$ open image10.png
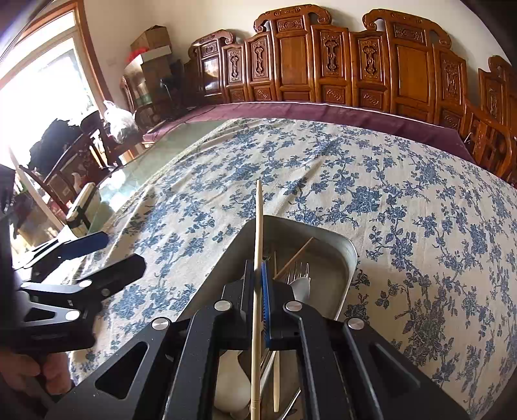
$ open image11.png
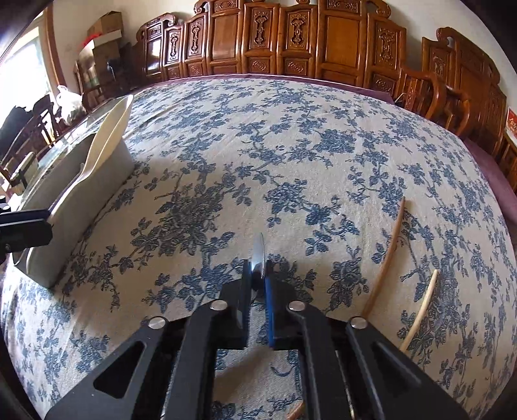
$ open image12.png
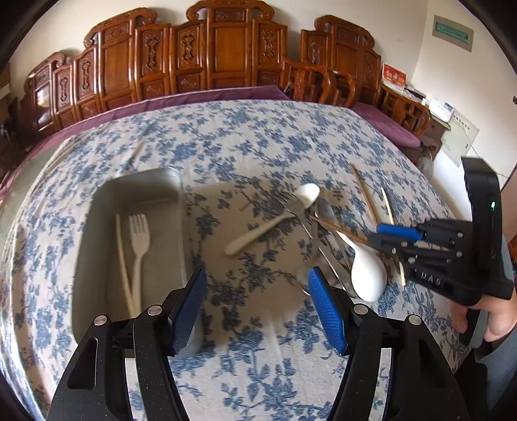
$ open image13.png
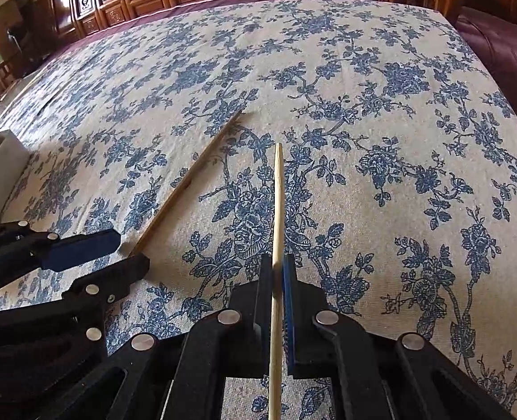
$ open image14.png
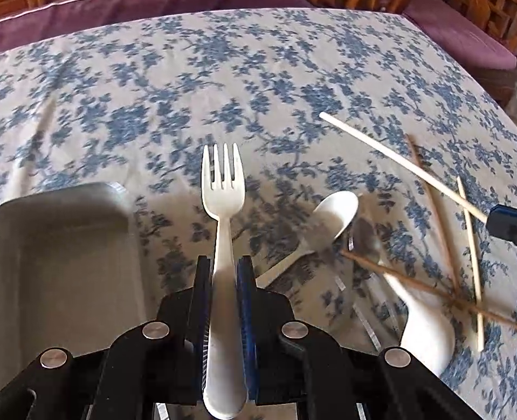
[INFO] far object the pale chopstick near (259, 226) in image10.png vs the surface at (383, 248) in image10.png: The surface at (383, 248) in image10.png
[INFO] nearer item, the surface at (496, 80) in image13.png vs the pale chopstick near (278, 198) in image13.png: The pale chopstick near (278, 198) in image13.png
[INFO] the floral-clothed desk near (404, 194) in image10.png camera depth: 262 millimeters
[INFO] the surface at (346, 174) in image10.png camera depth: 321 millimeters
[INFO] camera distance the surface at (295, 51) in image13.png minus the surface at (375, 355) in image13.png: 212 millimeters
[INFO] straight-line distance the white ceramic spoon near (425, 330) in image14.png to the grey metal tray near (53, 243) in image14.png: 304 millimeters
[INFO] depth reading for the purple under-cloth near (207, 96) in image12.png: 856 millimeters
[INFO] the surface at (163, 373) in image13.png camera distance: 67 millimeters
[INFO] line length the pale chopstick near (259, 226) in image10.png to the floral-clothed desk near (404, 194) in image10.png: 273 millimeters
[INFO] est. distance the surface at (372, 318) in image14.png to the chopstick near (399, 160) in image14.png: 177 millimeters
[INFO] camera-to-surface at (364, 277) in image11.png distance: 121 millimeters
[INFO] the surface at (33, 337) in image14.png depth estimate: 198 millimeters
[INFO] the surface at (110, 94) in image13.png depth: 310 millimeters
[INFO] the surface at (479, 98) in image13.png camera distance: 190 millimeters
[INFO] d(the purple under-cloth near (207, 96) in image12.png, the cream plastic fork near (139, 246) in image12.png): 942 millimeters
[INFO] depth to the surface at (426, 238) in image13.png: 138 millimeters
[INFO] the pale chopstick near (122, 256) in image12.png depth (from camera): 194 millimeters
